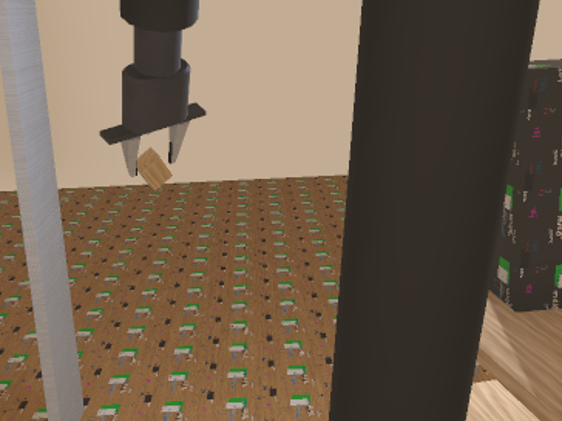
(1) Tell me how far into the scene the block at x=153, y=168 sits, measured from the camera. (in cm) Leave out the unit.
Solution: 78.1
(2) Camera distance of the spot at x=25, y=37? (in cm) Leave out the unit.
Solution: 181.6
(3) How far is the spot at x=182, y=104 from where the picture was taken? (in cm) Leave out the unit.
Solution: 74.1
